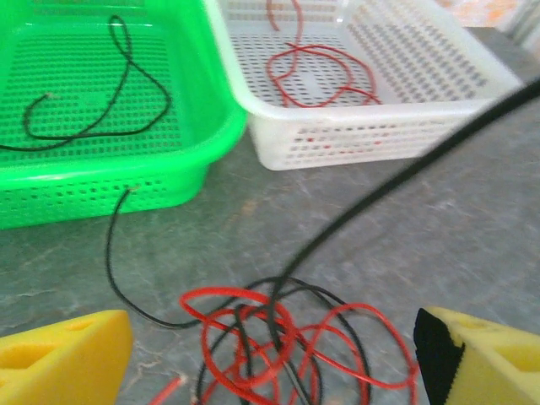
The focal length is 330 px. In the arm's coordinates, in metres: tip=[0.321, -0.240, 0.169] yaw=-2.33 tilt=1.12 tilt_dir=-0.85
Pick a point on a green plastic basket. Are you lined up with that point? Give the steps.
Green plastic basket: at (59, 51)
Going straight down, the gripper lands at: (229, 399)
Offset right in the image: about -0.230 m
Offset up in the image: about 0.353 m
Image right, in the arm's axes = (cos(yaw), sin(yaw)) = (cos(-2.33), sin(-2.33)) = (-0.688, -0.725)
Image up, in the arm's axes = (-sin(yaw), cos(yaw)) = (0.725, -0.688)
Move = offset right * image right + offset up * image up = -0.230 * (-0.688, -0.725) + 0.353 * (0.725, -0.688) = (0.414, -0.076) m
Target = tip + move = (0.321, -0.240) + (0.414, -0.076) = (0.735, -0.316) m
Length of the move = sqrt(0.414^2 + (-0.076)^2) = 0.421 m
Lined up (within 0.02 m)? 0.421 >= 0.02, so no
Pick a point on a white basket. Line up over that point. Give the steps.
White basket: at (435, 75)
Going straight down, the gripper lands at: (229, 399)
Offset right in the image: about 0.203 m
Offset up in the image: about 0.309 m
Image right, in the arm's axes = (cos(yaw), sin(yaw)) = (cos(-2.33), sin(-2.33)) = (-0.688, -0.725)
Image up, in the arm's axes = (-sin(yaw), cos(yaw)) = (0.725, -0.688)
Move = offset right * image right + offset up * image up = 0.203 * (-0.688, -0.725) + 0.309 * (0.725, -0.688) = (0.084, -0.360) m
Target = tip + move = (0.321, -0.240) + (0.084, -0.360) = (0.405, -0.600) m
Length of the move = sqrt(0.084^2 + (-0.360)^2) = 0.370 m
Already lined up (within 0.02 m)? 0.370 >= 0.02, so no
